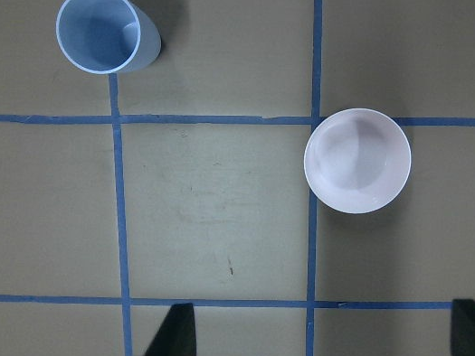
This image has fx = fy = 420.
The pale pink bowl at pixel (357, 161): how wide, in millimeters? 119
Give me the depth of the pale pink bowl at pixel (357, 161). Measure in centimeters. 50.3
